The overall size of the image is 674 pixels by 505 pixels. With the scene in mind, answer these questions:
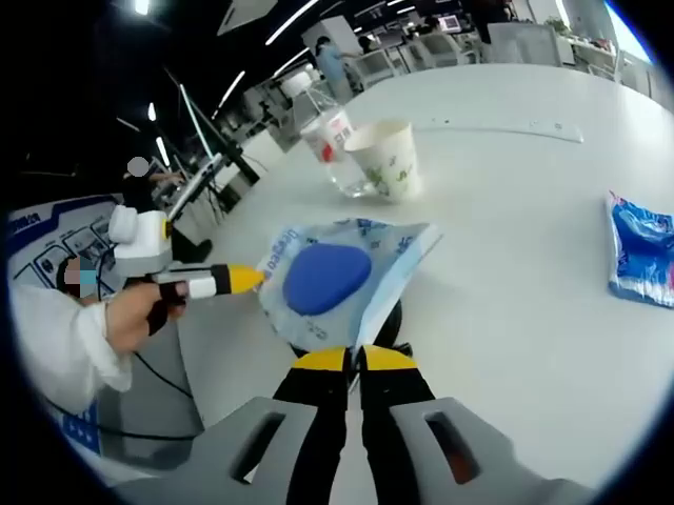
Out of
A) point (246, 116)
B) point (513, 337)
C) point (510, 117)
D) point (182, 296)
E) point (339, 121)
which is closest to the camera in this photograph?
point (513, 337)

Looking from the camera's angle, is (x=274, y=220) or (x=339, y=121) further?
(x=274, y=220)

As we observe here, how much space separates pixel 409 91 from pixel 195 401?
2.873 ft

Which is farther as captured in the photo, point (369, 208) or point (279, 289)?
point (369, 208)

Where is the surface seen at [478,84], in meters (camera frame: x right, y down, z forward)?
(0.329, -0.411, 0.380)

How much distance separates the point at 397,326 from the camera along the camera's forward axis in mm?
160

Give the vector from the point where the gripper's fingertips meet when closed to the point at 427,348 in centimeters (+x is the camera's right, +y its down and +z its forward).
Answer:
(4.5, 1.8, 1.4)

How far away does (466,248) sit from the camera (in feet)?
0.569

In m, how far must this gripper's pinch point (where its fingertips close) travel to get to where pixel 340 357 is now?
0.038

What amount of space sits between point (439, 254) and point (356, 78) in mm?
3687

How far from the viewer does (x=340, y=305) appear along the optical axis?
0.483ft

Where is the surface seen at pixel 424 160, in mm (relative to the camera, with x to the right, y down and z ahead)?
(105, -119, 279)

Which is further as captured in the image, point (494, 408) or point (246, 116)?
point (246, 116)

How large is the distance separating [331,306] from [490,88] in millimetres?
564

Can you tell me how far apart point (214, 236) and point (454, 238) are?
59.6cm

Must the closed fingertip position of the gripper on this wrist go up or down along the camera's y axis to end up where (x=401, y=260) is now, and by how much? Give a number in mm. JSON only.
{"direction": "up", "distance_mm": 47}

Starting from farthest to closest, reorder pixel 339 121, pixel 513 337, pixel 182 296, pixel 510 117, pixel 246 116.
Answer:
pixel 246 116
pixel 510 117
pixel 339 121
pixel 182 296
pixel 513 337

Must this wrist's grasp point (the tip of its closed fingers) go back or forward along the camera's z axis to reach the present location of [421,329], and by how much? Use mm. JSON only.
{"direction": "forward", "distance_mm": 25}

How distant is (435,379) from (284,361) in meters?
0.141

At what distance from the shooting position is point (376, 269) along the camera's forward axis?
0.145m

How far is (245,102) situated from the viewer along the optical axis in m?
3.891

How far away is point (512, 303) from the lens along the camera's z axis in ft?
0.413

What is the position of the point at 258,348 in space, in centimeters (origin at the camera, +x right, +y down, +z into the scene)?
(-10.1, 11.5, 21.7)

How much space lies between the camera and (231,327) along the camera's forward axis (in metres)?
0.263

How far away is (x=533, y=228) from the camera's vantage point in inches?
5.72

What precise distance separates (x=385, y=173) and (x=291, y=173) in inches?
14.07

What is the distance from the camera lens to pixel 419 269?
18.6cm
